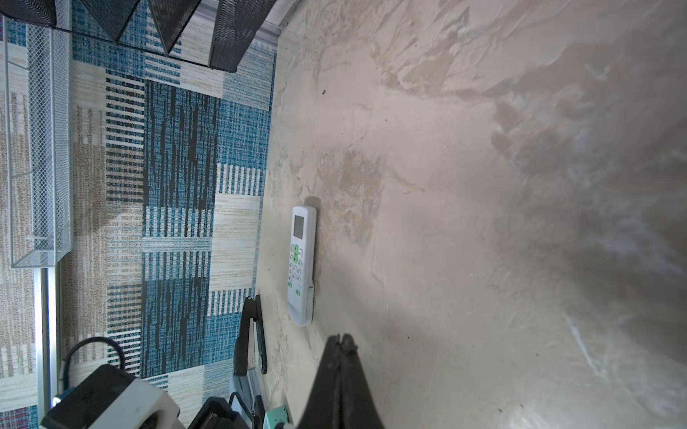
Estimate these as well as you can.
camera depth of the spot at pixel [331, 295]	274 mm
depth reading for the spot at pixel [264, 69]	598 mm
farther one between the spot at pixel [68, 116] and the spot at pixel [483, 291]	the spot at pixel [68, 116]
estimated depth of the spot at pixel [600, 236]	94 mm
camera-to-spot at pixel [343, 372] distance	73 mm
